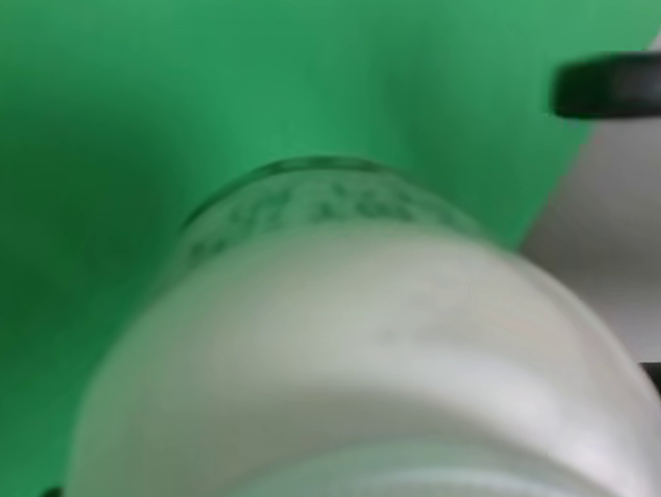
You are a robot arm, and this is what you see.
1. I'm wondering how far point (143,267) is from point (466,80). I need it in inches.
Just about 8.2 in.
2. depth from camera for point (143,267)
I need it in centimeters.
38.7 cm.
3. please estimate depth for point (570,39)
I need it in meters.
Point (570,39) sits about 0.604 m away.
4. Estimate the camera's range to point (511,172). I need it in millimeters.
Depth: 558 mm.
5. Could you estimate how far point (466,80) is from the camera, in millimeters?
534 mm or so.
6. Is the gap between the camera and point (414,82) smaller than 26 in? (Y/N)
Y
